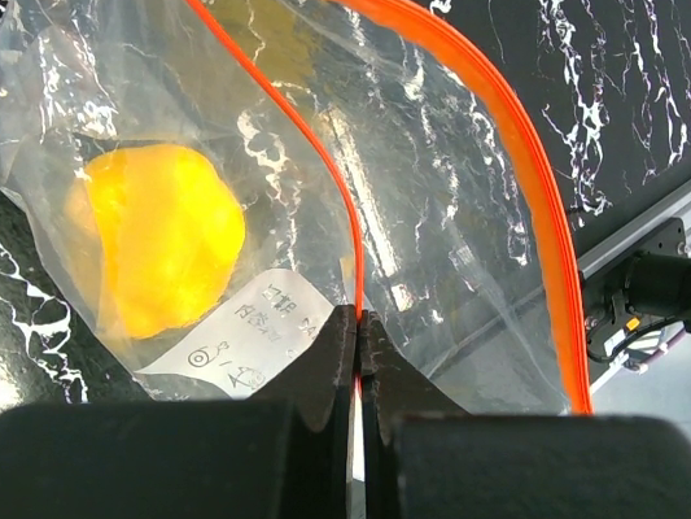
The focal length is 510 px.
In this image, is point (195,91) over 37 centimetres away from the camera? No.
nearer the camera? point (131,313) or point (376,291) point (131,313)
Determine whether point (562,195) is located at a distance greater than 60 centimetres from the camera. No.
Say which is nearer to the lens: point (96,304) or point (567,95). point (96,304)
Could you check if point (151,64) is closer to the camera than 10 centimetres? No.
